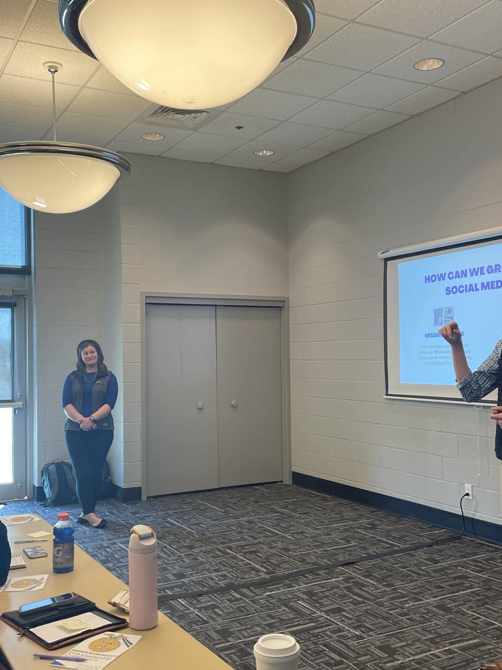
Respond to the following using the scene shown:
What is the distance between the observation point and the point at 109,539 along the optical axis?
499cm

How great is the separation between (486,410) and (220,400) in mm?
2889

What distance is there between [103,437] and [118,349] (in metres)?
1.01

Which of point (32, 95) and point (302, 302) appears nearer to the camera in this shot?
point (32, 95)

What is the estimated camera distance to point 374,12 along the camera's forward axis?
3.85 m

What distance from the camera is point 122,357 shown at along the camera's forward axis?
248 inches

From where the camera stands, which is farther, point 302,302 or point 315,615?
point 302,302

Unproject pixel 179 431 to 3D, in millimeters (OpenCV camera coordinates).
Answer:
(-696, 943, 6611)

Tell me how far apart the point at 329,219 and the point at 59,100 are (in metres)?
2.65

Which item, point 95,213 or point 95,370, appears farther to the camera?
point 95,213

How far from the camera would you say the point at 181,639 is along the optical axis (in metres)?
1.74

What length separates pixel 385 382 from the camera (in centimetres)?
569

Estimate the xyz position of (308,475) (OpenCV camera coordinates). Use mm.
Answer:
(579, 1425, 6803)

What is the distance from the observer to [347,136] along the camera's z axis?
597 centimetres

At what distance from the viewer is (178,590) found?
3.83 m

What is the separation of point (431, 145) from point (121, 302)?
3025 mm

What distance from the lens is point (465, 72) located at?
15.2 feet

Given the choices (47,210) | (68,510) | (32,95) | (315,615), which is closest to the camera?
(315,615)

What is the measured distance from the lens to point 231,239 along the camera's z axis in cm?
684

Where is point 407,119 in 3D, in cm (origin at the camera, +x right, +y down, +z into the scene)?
(128, -175, 555)

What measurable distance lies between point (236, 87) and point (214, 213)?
4670 mm

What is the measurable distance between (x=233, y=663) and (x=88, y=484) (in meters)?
2.94

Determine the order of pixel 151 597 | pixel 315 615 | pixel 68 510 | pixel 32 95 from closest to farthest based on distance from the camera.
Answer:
pixel 151 597 < pixel 315 615 < pixel 32 95 < pixel 68 510
